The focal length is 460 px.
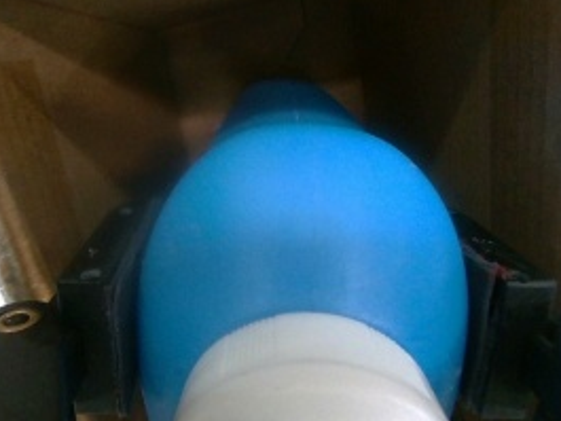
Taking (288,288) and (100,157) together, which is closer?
(288,288)

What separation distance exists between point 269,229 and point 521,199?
0.168 feet

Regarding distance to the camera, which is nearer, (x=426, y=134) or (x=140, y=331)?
(x=140, y=331)

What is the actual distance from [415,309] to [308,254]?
0.02 meters

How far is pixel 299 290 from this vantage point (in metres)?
0.07

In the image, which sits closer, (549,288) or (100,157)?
(549,288)

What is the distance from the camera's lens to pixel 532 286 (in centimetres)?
7.2

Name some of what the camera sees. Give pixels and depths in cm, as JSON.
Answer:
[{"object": "blue-and-white bulb", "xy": [301, 265], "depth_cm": 6.8}]

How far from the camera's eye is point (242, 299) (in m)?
0.07

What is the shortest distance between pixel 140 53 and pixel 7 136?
0.350 ft

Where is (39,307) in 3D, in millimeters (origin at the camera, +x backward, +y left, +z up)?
(-67, 37, -15)

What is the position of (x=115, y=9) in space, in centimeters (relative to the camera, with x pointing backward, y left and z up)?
(-12.6, 4.7, 5.8)

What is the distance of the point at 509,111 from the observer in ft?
0.30

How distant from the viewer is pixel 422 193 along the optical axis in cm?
7.9

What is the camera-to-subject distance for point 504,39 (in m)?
0.09

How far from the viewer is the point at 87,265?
0.07 meters

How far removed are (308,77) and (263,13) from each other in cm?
3.6

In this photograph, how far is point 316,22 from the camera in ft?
0.71
